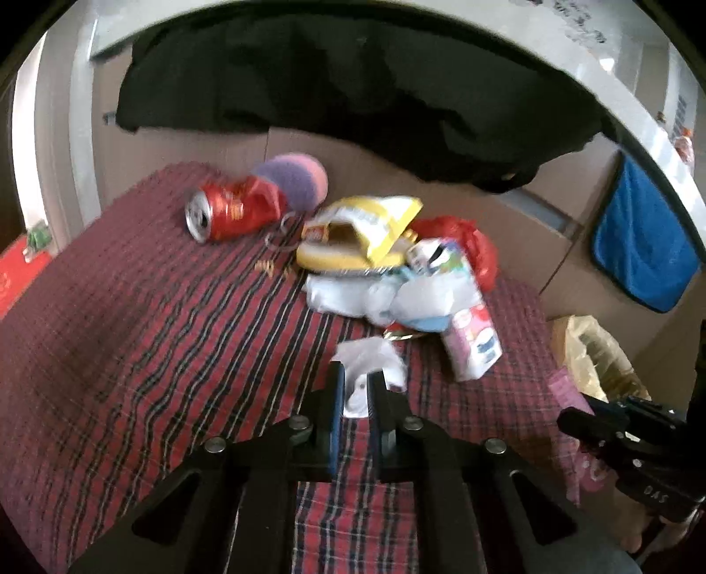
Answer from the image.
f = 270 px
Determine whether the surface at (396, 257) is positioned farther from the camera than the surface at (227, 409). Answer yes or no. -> Yes
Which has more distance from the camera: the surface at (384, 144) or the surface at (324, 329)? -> The surface at (384, 144)
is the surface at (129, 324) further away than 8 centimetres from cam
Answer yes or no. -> Yes
